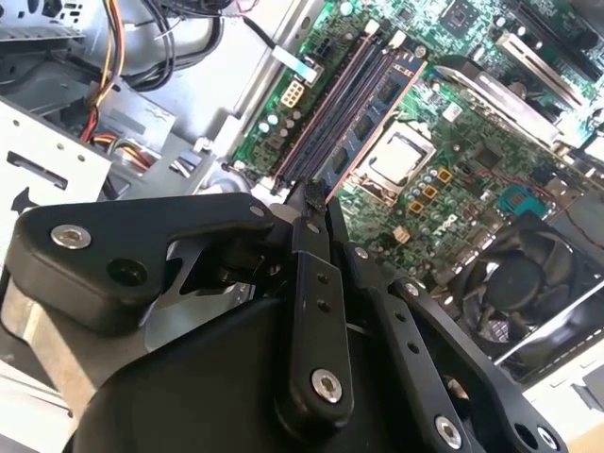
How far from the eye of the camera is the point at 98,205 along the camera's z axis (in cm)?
8.0

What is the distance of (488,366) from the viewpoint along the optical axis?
9.4cm

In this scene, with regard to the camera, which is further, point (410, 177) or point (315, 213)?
point (410, 177)

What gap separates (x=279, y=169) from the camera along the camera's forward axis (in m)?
0.311

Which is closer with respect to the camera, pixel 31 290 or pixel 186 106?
pixel 31 290

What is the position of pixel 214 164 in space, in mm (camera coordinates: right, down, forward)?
(-78, -55, 338)

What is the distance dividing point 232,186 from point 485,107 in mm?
221

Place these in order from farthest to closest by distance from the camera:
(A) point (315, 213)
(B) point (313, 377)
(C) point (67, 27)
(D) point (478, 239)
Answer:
1. (D) point (478, 239)
2. (C) point (67, 27)
3. (A) point (315, 213)
4. (B) point (313, 377)

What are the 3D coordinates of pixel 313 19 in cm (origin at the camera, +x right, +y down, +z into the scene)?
(1.0, -15.8, 28.3)

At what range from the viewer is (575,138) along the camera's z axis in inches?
12.41

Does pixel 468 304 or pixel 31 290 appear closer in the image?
pixel 31 290

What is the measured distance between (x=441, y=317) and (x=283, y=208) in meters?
0.064

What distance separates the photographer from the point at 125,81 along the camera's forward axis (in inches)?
11.31

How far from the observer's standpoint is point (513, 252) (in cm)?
28.7

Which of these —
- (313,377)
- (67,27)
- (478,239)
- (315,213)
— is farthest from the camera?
(478,239)

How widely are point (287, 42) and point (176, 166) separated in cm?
13.1

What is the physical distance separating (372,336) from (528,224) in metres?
0.255

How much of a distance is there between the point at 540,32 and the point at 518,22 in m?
0.018

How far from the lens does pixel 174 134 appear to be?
32.4cm

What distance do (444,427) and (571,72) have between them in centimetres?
32.6

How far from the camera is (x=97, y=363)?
6.2 centimetres

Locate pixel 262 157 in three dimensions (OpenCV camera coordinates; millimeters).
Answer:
(-34, -60, 329)

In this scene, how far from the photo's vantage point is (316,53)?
284mm
